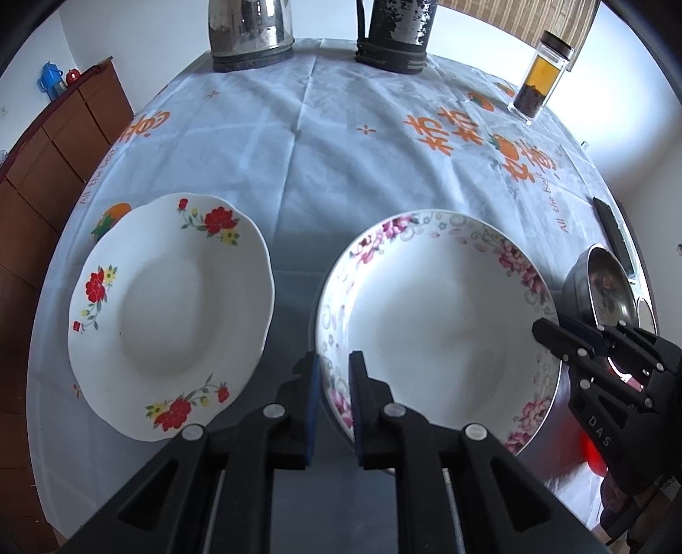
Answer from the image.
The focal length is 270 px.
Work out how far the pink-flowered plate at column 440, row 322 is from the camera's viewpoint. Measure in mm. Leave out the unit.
171

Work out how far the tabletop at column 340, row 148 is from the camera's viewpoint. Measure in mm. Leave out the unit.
247

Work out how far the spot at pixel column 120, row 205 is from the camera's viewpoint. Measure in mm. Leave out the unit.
203

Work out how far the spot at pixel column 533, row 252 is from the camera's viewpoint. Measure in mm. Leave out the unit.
221

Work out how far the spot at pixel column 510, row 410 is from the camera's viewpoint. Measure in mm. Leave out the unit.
137

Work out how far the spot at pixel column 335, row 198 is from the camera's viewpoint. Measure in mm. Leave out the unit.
219

